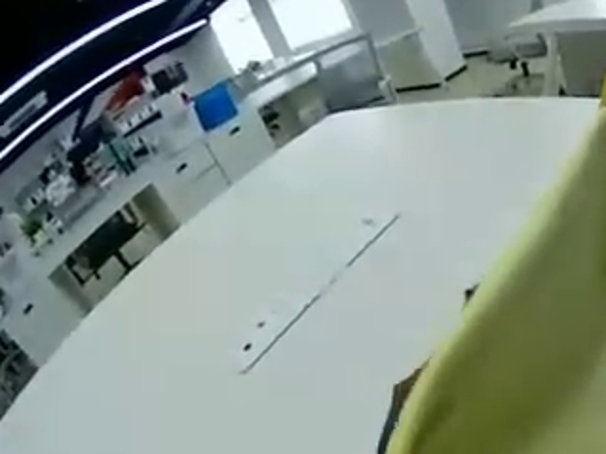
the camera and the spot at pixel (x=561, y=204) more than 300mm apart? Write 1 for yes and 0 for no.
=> 0
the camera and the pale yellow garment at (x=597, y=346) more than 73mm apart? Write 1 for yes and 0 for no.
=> 1
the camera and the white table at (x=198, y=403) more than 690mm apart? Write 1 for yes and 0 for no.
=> 0
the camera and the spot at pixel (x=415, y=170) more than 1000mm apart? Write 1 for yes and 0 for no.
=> 0
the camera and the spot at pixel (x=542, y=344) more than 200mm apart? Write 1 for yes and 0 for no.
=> 0
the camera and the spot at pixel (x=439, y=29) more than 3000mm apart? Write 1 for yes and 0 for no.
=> 1
